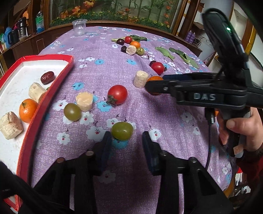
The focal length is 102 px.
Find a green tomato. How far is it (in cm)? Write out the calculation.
Location: (122, 132)
Opposite edges: (112, 126), (131, 135)
Apparent span = sqrt((131 - 112)^2 + (135 - 126)^2) = 21 px
Real span: about 2.6 cm
Distance = focal length * real span / apparent span = 102 * 2.6 / 21 = 12.6 cm
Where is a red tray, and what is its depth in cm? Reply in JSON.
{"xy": [54, 87], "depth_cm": 12.9}
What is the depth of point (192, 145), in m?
0.135
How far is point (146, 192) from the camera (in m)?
0.088
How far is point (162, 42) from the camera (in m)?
0.498
